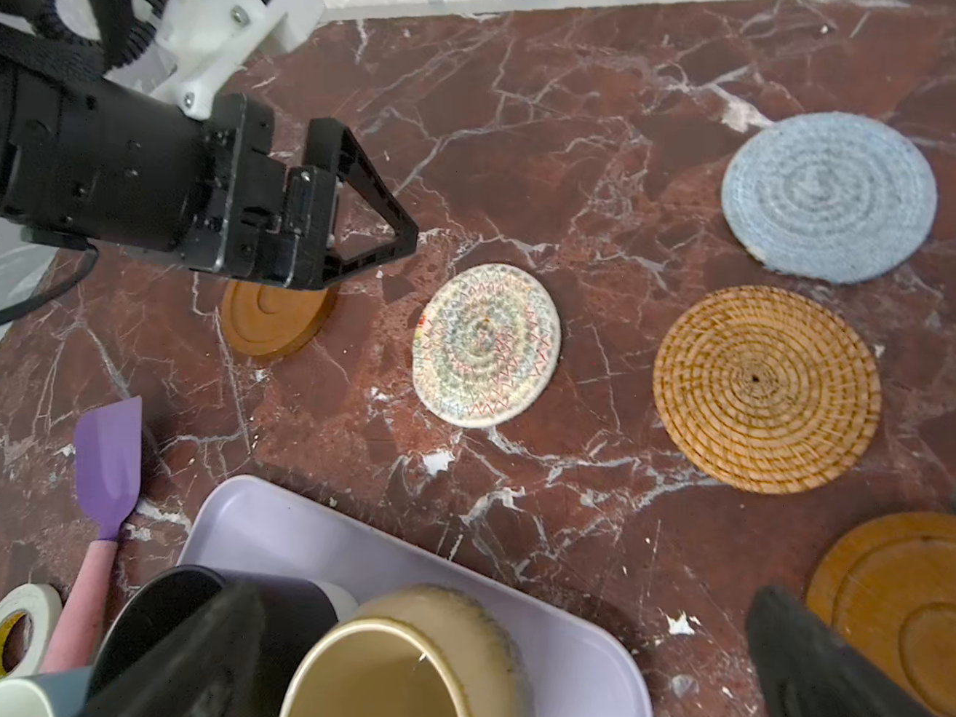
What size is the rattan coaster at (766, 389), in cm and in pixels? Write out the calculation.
Actual size ≈ 10.5 cm
Opposite edges: (723, 481), (810, 300)
Size in the image = √((810 − 723)² + (481 − 300)²) = 201 px
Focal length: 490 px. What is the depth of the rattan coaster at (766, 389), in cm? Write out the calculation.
Depth = focal length × actual size ÷ size in the image = 490 × 10.5 ÷ 201 = 25.6 cm
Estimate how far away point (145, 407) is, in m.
0.421
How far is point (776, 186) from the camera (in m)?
0.299
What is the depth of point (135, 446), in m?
0.380
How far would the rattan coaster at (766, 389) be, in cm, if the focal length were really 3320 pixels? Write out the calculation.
Depth = focal length × actual size ÷ size in the image = 3320 × 10.5 ÷ 201 = 173.4 cm
